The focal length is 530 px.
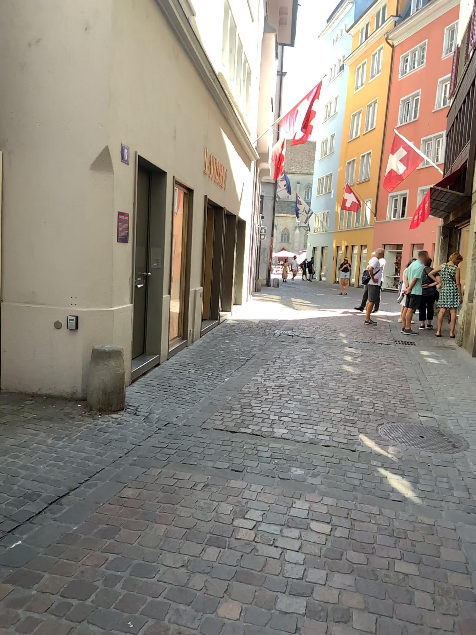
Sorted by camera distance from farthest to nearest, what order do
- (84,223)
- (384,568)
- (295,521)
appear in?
(84,223) > (295,521) > (384,568)

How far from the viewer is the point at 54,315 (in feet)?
15.5

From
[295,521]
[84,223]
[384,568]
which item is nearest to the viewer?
[384,568]

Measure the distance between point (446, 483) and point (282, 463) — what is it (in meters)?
1.08

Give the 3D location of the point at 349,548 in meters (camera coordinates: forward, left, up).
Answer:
(2.59, -0.54, -1.14)

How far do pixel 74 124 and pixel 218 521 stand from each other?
3.50 metres

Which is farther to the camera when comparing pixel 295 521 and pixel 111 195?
pixel 111 195

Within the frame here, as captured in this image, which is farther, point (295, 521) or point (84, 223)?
point (84, 223)

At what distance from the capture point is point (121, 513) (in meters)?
2.79

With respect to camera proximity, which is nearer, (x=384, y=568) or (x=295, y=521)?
(x=384, y=568)

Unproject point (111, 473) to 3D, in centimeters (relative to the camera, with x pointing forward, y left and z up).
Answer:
(330, 79, -98)

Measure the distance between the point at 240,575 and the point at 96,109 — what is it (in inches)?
151

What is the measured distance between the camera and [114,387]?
4512 mm

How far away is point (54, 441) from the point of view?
3.74 metres

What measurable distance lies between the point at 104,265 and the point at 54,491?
227 cm

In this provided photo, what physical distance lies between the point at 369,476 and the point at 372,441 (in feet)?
2.38

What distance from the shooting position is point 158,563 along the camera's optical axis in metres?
2.36

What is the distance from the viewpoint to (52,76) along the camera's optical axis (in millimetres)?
4539

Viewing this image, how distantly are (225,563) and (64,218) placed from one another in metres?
3.35

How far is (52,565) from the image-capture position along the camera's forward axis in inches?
90.8

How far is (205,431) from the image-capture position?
166 inches

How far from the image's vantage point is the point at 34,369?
477 centimetres

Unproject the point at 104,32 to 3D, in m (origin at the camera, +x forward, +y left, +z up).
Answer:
(4.51, 1.15, 2.41)
